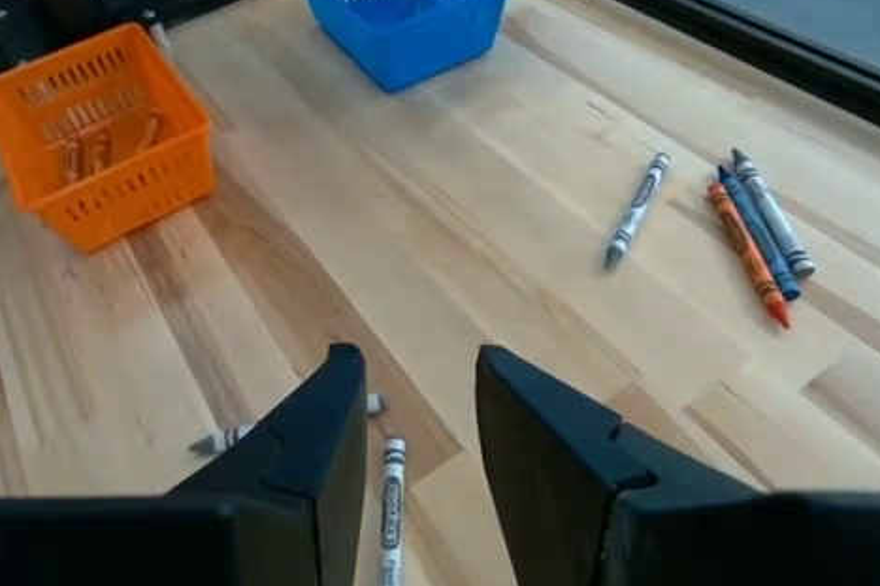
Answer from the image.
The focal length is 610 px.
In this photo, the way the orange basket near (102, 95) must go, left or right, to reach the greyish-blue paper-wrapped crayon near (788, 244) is right.
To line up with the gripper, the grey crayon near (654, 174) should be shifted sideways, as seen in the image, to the left.
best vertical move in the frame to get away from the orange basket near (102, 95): down
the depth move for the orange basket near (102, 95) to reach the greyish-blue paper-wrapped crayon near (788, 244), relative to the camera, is closer
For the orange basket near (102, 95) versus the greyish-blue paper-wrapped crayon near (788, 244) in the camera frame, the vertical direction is up.
